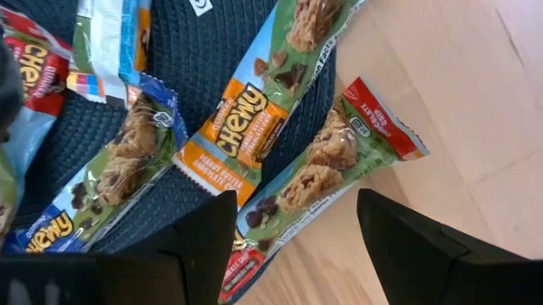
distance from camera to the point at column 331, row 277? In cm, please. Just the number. 14.8
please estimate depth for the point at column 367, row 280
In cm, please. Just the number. 14.7
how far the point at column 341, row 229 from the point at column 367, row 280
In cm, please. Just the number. 3.1
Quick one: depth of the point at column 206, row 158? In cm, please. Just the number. 13.0
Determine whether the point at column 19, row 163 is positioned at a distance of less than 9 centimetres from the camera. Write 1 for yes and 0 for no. 0
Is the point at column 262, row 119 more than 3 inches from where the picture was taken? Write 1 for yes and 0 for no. 1
